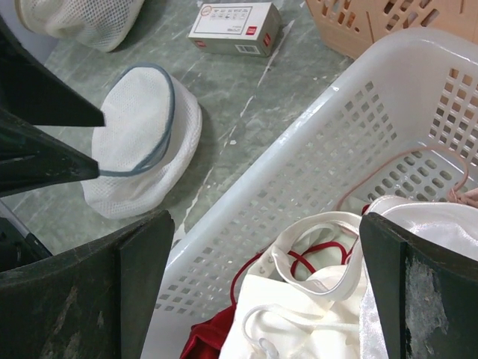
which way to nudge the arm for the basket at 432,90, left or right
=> Right, as far as I can tell.
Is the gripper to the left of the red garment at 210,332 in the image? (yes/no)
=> No
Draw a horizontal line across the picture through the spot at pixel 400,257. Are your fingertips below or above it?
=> The fingertips appear above the spot at pixel 400,257 in the picture.
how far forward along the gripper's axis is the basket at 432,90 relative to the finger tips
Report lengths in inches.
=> Close to 5.0 in.
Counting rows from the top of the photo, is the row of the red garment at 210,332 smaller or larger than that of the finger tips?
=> The row number is larger for the red garment at 210,332.
